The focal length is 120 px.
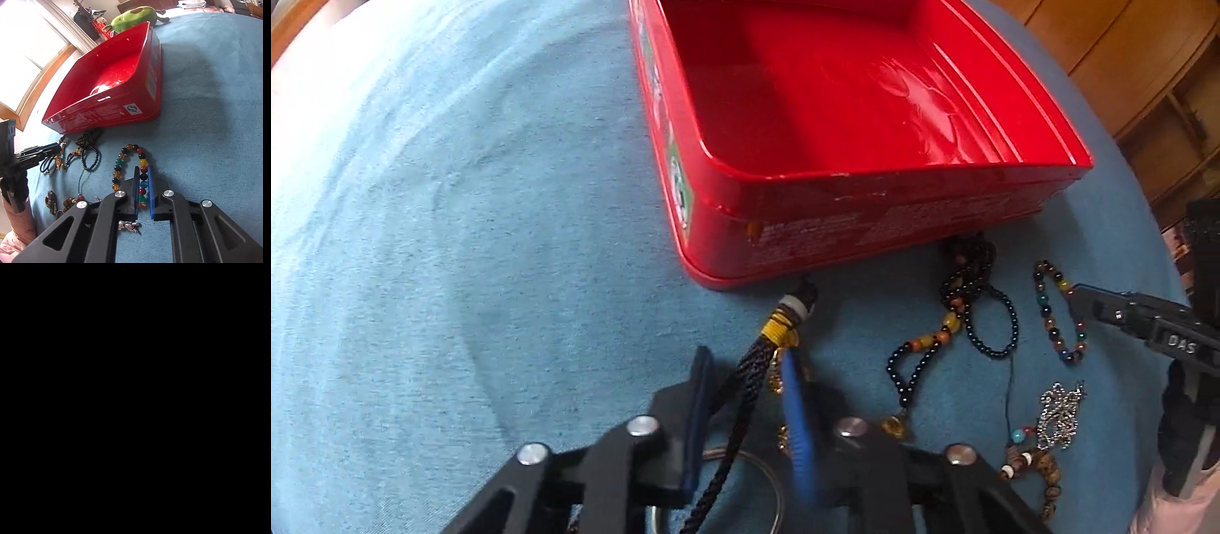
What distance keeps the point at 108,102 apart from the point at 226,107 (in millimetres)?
136

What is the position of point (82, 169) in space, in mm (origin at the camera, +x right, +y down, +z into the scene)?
(-80, 60, 185)

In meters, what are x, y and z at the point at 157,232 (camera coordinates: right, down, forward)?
(0.024, 0.104, 0.094)

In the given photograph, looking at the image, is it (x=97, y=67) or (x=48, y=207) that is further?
(x=97, y=67)

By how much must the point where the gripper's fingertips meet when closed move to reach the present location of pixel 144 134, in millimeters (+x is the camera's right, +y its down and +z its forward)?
(3, -40, 27)

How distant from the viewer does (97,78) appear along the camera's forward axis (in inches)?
11.98

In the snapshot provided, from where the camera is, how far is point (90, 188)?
16.1 centimetres

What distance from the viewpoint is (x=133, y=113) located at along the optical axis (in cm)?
14.5

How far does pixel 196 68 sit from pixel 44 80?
172.2 centimetres

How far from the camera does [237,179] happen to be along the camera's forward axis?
78 mm

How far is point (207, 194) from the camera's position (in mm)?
89

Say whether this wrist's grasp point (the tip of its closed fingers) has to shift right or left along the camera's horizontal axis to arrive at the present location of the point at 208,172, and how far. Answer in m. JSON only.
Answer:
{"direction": "right", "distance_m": 0.060}

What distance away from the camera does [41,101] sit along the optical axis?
3.905ft

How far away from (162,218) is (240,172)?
88 millimetres

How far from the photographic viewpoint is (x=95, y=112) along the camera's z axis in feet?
0.51

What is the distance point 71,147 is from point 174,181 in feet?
0.67

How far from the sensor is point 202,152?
0.11m

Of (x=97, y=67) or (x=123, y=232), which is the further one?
(x=97, y=67)

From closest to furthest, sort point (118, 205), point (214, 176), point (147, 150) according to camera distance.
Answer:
point (118, 205), point (214, 176), point (147, 150)

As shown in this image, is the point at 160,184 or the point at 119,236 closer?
the point at 160,184

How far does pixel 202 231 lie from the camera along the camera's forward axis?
0.145ft

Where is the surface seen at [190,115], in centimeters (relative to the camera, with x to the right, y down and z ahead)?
(6.8, -2.0, 13.2)

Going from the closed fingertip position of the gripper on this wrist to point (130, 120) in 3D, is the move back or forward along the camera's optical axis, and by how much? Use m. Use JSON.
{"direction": "forward", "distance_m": 0.033}

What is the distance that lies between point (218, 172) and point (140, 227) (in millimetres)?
99

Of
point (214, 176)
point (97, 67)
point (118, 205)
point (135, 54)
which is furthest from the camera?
point (97, 67)

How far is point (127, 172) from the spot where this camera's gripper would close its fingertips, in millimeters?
24

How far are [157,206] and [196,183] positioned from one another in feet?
0.18
